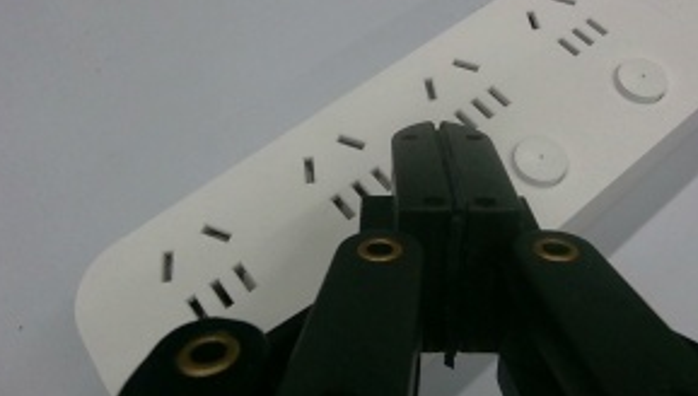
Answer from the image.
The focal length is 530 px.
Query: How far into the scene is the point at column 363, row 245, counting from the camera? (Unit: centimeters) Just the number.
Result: 7.9
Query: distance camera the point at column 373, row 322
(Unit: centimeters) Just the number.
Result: 6.4
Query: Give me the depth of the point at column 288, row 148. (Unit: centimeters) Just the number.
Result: 14.3
